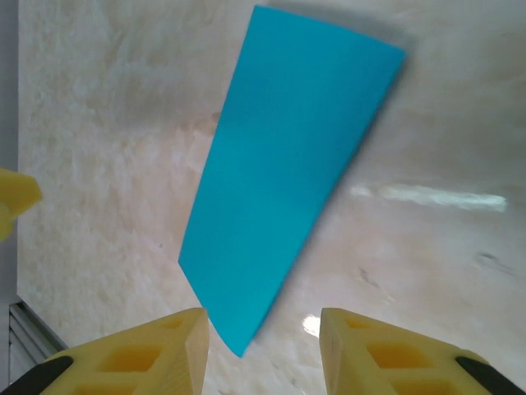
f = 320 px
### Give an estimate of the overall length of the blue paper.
~197 millimeters

